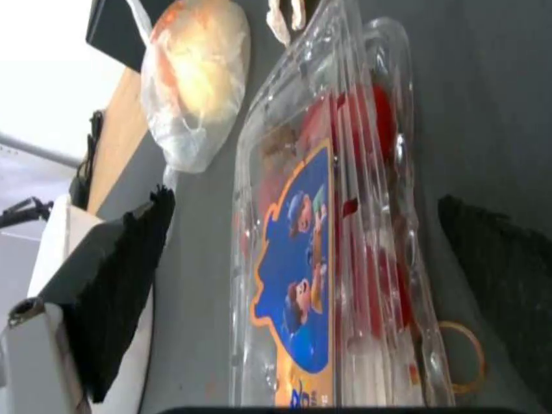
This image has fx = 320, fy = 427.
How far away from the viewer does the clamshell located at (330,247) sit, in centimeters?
Around 12.8 centimeters

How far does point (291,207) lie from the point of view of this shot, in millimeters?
Around 152 millimeters

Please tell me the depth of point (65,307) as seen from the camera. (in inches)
Around 2.9 inches

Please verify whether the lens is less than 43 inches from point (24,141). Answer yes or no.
Yes

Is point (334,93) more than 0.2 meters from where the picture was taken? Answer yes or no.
No

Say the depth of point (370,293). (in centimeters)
Around 12.0 centimeters

